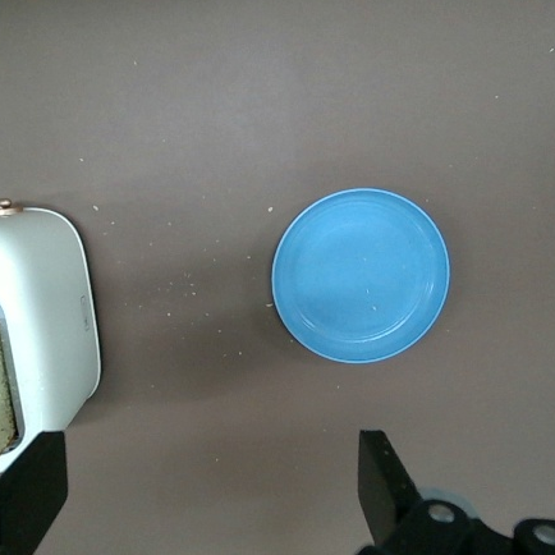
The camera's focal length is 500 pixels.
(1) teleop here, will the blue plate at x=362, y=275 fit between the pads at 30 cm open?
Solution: yes
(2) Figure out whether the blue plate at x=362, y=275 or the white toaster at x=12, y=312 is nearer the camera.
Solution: the white toaster
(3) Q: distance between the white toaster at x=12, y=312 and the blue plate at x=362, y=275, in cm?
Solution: 36.4 cm
